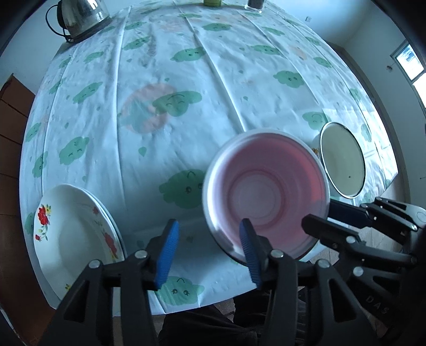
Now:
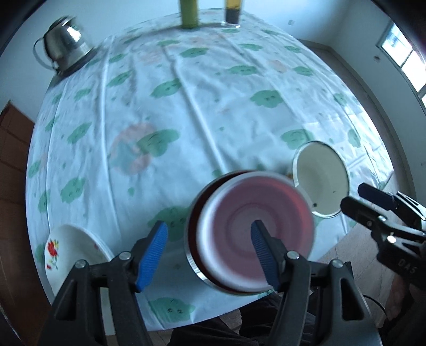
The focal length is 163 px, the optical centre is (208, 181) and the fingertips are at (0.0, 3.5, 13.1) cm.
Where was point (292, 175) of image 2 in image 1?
[317, 150]
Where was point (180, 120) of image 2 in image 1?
[202, 84]
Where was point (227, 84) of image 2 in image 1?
[251, 59]
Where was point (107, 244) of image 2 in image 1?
[108, 209]
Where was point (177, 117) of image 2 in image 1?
[200, 81]
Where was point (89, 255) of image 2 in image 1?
[85, 222]
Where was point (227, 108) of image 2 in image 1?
[251, 81]
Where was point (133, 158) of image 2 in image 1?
[148, 116]
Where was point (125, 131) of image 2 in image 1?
[141, 90]
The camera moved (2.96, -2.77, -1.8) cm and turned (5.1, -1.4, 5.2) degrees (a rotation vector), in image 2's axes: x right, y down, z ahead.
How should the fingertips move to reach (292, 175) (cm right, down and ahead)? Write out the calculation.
Same point in image 1: (317, 150)
Lens distortion: too large to triangulate
Depth by eye ≈ 17.7 cm
Right of the camera ≈ 10.1 cm
Down from the camera ≈ -0.8 cm
Offset = (right, down, depth) - fingertips = (10.1, -0.8, 17.7) - (0.0, 3.5, 13.1) = (10.1, -4.3, 4.6) cm
Between the fingers? no
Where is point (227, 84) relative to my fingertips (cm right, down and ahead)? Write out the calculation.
Same point in image 1: (251, 59)
Lens distortion: too large to triangulate
Depth by eye ≈ 26.7 cm
Right of the camera ≈ 3.5 cm
Down from the camera ≈ -18.5 cm
Offset = (right, down, depth) - fingertips = (3.5, -18.5, 26.7) - (0.0, 3.5, 13.1) = (3.5, -22.0, 13.6) cm
Between the fingers? no
